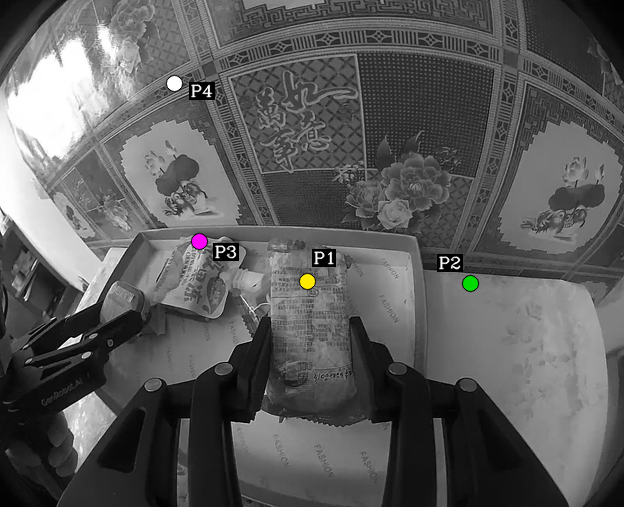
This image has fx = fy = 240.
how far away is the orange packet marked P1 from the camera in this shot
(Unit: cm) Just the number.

12

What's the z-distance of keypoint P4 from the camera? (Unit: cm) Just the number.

9

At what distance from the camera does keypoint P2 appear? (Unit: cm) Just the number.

16

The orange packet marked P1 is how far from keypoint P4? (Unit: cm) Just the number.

14

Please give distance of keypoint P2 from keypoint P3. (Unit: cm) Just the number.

22

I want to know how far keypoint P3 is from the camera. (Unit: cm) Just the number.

18

